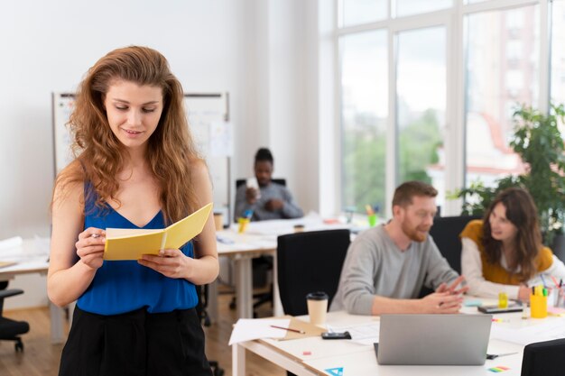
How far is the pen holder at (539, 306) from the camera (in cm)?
306.6
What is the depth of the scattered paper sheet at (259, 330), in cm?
279.3
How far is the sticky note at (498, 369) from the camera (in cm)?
238.3
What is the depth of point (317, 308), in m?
2.92
